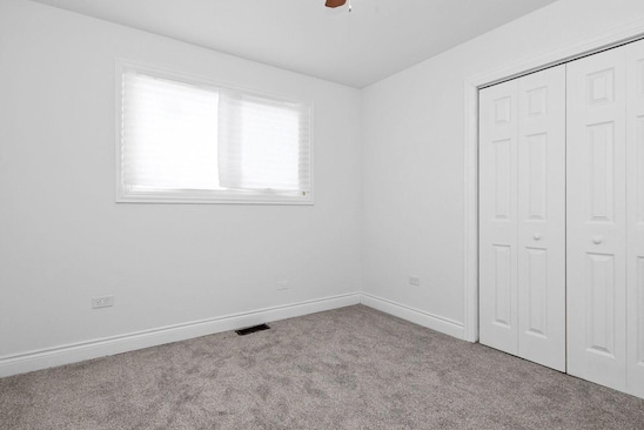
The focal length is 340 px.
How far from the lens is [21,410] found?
1984 mm

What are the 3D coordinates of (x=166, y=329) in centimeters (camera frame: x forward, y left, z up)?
(296, 135, -99)

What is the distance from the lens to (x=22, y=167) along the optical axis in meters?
2.42

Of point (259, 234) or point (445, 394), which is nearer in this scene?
point (445, 394)

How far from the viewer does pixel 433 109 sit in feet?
10.9

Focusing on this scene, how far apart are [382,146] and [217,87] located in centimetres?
189

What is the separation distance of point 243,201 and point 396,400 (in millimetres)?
2188

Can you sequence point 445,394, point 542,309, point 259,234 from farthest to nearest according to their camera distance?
point 259,234 → point 542,309 → point 445,394

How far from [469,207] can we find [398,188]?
89 cm

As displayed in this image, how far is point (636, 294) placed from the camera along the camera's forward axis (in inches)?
82.5

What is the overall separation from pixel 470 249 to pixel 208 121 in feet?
8.76

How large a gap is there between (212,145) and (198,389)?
205 centimetres

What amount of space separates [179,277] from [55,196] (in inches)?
43.9

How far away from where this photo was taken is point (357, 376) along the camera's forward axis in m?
2.37

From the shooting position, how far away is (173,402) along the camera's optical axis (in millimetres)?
2057

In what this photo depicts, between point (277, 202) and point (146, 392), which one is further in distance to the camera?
point (277, 202)

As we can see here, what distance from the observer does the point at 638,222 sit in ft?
6.84

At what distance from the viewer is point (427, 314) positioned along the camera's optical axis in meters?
3.37

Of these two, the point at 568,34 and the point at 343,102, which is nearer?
the point at 568,34

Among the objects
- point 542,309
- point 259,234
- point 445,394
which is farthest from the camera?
point 259,234

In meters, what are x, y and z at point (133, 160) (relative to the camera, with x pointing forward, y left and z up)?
(2.82, 1.58, 0.46)

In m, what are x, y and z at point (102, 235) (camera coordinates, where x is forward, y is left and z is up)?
(2.70, 1.75, -0.16)

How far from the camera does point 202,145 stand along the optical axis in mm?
3138
